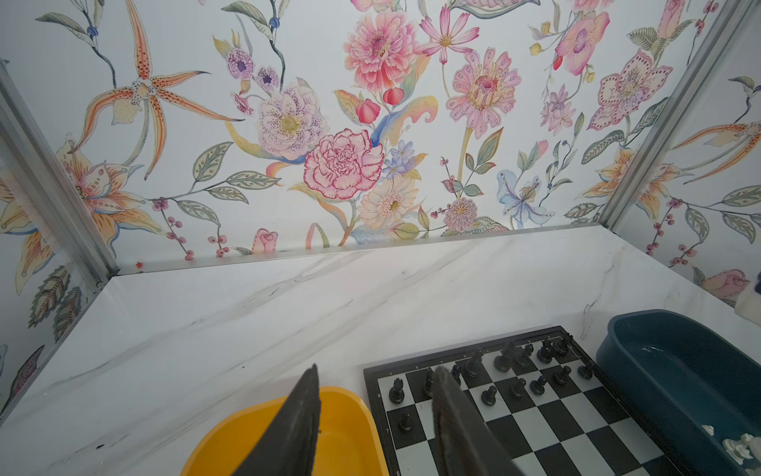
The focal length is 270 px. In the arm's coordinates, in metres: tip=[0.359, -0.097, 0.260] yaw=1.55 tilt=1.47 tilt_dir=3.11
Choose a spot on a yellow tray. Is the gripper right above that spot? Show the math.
Yellow tray: pixel (247, 432)
Spot straight below the gripper: below the picture
Gap right in the picture: about -0.108 m
Gap up in the picture: about 0.070 m
Picture right, in the arm's axes = (cos(yaw), sin(yaw)) = (cos(1.55), sin(1.55)) = (0.021, 1.000)
Picture up, in the arm's axes = (-sin(yaw), cos(yaw)) = (-1.000, 0.021)
Move = gap right * picture right + gap up * picture up = -0.108 * (0.021, 1.000) + 0.070 * (-1.000, 0.021) = (-0.072, -0.107) m
Target = tip + move = (0.359, -0.097) + (-0.072, -0.107) = (0.287, -0.204) m
Length of the move = sqrt((-0.072)^2 + (-0.107)^2) = 0.129 m
Lined up (within 0.02 m)? 0.129 >= 0.02, so no
